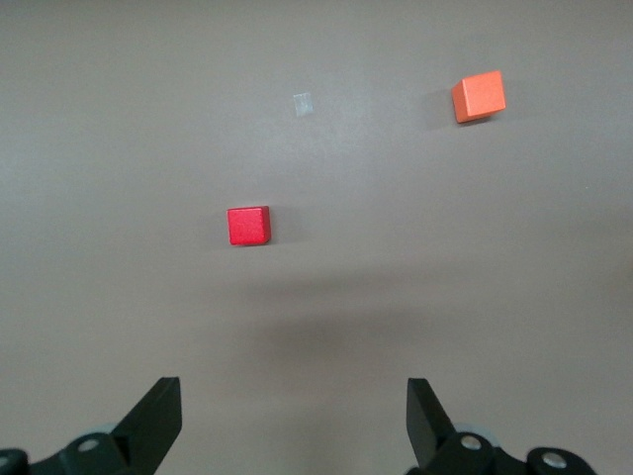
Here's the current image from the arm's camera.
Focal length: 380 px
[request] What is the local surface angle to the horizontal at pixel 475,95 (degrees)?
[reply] 2 degrees
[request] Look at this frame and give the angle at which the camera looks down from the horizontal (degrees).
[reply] 83 degrees
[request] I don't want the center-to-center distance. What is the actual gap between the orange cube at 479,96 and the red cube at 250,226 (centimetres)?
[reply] 28 centimetres
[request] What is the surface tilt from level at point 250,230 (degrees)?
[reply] 1 degree
